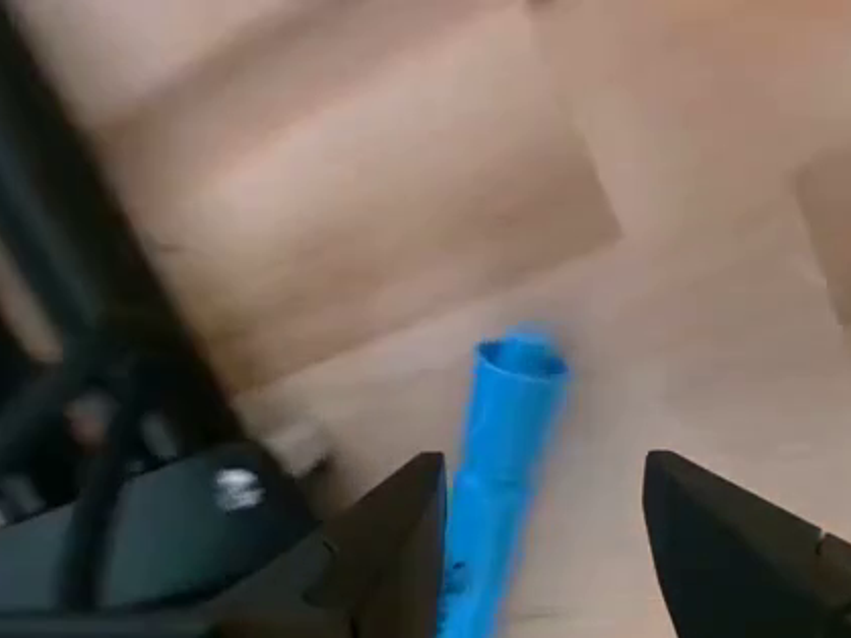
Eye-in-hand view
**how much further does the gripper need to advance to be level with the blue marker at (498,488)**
1.6 cm.

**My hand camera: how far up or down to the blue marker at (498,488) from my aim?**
Down 1.0 cm.

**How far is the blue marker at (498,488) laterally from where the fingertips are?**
Left 0.9 cm.

